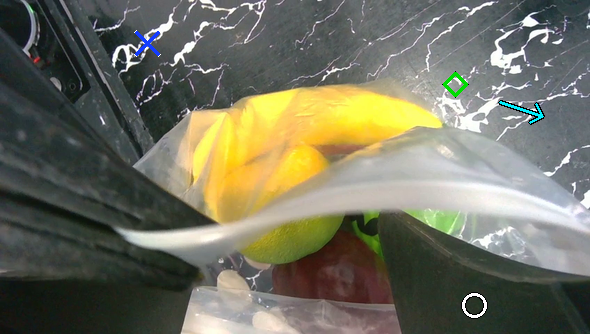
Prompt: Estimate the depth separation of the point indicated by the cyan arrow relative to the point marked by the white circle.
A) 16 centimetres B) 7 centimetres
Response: A

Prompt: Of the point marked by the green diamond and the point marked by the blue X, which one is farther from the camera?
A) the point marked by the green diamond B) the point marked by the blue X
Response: B

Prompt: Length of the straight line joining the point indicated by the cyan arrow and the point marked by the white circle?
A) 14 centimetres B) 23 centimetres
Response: B

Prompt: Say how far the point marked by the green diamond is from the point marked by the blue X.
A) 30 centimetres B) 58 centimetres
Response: A

